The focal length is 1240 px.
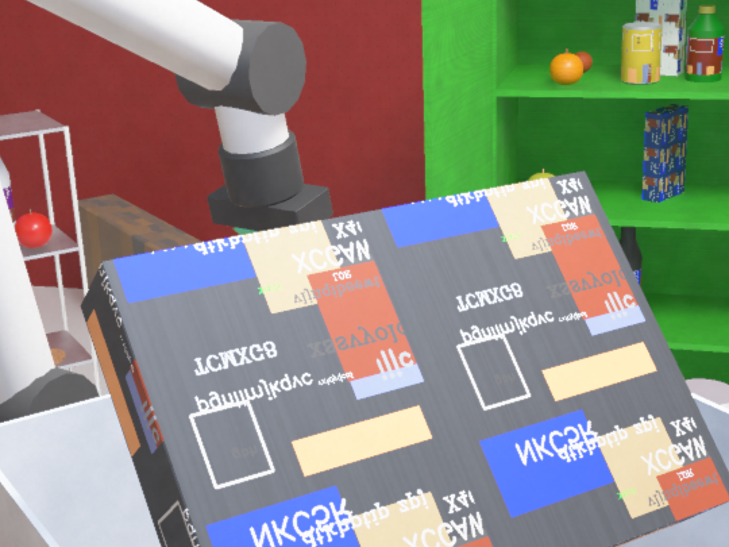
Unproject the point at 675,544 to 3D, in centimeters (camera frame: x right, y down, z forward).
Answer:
(20.6, 18.0, 82.6)

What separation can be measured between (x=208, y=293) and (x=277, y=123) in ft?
1.597

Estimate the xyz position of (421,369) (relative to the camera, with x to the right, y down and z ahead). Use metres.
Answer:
(0.031, 0.051, 0.663)

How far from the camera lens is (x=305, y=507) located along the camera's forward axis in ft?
1.975

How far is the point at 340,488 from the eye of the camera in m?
0.614

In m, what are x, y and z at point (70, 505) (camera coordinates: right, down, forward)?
(-0.195, 0.154, 0.821)

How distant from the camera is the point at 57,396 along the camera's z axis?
2.994ft

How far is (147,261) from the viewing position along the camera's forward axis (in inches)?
24.65

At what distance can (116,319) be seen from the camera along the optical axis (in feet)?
2.005

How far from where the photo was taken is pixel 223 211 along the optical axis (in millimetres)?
1154

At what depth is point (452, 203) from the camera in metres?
0.721

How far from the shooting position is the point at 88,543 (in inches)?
32.92

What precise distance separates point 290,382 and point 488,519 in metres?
0.124

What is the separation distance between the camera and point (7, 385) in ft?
2.953
